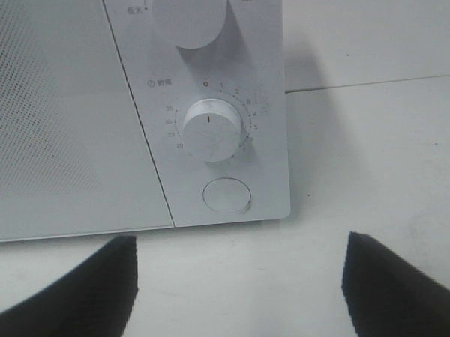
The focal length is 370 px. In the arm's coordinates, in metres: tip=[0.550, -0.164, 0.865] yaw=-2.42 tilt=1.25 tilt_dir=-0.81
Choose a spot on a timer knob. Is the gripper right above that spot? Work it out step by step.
Timer knob: at (211, 130)
Going straight down, the gripper lands: below the picture
Offset right in the picture ≈ -0.018 m
Offset up in the picture ≈ 0.113 m
Picture right, in the arm's axes = (cos(yaw), sin(yaw)) = (cos(-2.42), sin(-2.42)) = (-0.751, -0.661)
Picture up, in the arm's axes = (-sin(yaw), cos(yaw)) = (0.661, -0.751)
Move = offset right × picture right + offset up × picture up = -0.018 × (-0.751, -0.661) + 0.113 × (0.661, -0.751) = (0.088, -0.073) m
Goal = tip + move = (0.550, -0.164) + (0.088, -0.073) = (0.638, -0.237) m
Distance to move = √(0.088² + (-0.073)²) = 0.114 m
Lined up (within 0.02 m)? 0.114 ≥ 0.02, so no
